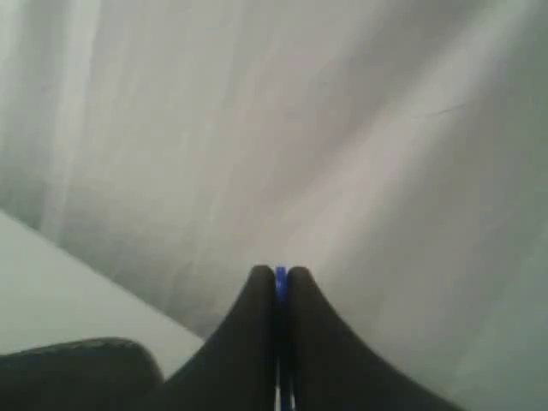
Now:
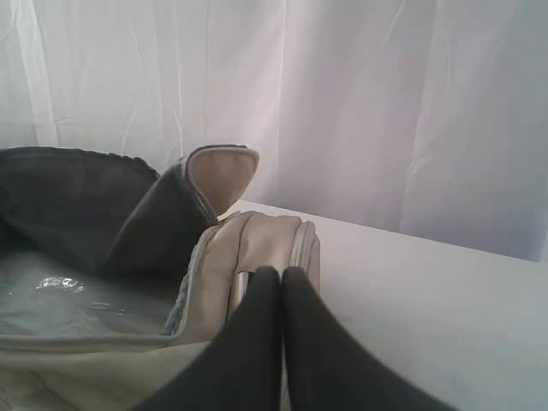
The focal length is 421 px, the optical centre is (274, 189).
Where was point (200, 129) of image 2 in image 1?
[217, 257]
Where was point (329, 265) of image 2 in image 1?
out of view
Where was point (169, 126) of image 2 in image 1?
[182, 242]
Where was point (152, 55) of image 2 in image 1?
[185, 167]
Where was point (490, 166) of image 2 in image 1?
out of view
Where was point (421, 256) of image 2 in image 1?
out of view
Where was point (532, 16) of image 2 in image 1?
out of view
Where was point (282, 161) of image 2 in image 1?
hidden
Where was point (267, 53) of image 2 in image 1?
[316, 208]
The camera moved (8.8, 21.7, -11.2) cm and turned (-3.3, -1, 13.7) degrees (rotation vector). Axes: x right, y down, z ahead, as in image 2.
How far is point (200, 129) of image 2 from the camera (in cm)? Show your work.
In image 1: (217, 257)
Lens distortion: small
With the camera's turn undone = (217, 257) rotated by (3.3, 1, -13.7) degrees = (240, 243)
Disparity in y = 243 - 129 = 114 px
Pixels from centre = 243 - 189 = 54 px
Depth = (focal length * move down - pixels from centre * move ahead) / disparity = (421 * 21.7 - 54 * (-11.2)) / 114 = (9135.7 - (-604.8)) / 114 = 9740.5 / 114 = 85.4 cm
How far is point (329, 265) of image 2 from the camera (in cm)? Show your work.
In image 1: out of view, so can't triangulate
Depth by eye ≈ 65.4 cm
